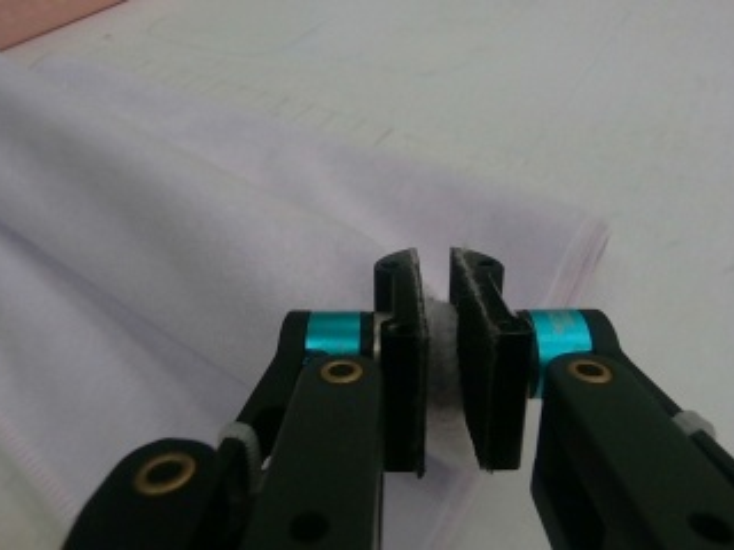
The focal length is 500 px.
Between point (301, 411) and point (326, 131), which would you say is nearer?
point (301, 411)

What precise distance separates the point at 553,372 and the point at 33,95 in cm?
25.4

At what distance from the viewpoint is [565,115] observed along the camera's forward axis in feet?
0.886

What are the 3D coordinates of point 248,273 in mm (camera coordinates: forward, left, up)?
(161, 38, 0)

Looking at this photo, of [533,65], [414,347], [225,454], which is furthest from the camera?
[533,65]

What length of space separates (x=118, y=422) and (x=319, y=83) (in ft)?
0.780

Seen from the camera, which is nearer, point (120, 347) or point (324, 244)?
point (324, 244)

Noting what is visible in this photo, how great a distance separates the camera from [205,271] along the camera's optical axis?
16.8cm

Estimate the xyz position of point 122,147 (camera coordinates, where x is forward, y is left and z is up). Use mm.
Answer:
(196, 95, 49)

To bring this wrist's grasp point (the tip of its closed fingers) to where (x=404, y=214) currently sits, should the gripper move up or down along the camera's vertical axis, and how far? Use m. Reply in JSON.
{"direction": "up", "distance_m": 0.032}

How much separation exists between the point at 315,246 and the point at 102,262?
8.9cm

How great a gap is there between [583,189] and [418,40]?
0.620 ft

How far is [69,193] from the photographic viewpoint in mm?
204

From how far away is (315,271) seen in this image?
156 millimetres

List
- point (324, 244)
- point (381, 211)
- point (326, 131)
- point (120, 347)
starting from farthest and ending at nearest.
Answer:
point (326, 131), point (381, 211), point (120, 347), point (324, 244)

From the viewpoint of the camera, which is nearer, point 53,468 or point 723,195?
point 53,468

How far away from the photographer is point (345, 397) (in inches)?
2.50

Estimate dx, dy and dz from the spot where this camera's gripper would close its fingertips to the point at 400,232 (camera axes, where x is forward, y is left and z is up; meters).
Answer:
(0.091, -0.001, 0.024)

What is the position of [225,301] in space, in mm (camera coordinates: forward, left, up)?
(164, 46, -9)

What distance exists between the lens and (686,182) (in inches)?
8.84

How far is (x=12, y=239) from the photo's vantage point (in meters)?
0.228

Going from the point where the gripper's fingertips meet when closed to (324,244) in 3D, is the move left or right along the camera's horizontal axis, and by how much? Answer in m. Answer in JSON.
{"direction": "left", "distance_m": 0.026}

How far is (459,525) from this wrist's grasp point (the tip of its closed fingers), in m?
0.062

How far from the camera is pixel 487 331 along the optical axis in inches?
3.11

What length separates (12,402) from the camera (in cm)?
18.1

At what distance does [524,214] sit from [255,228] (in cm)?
10.1

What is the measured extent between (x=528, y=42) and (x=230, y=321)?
0.944 ft
